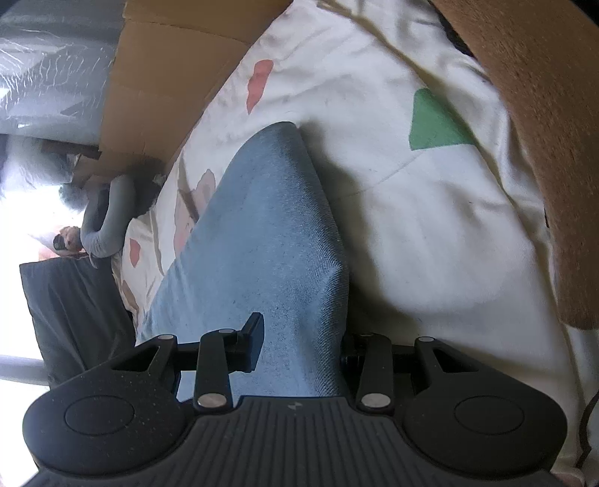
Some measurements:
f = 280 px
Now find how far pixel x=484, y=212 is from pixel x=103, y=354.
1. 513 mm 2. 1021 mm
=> 2
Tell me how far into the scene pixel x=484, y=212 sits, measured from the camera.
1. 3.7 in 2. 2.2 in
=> 1
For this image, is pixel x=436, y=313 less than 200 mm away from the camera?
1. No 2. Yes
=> 2
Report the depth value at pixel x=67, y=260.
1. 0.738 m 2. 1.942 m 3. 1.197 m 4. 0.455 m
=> 1
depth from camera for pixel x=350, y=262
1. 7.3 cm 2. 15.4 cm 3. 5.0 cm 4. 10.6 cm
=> 2
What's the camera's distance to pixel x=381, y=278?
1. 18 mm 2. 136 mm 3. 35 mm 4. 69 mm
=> 2
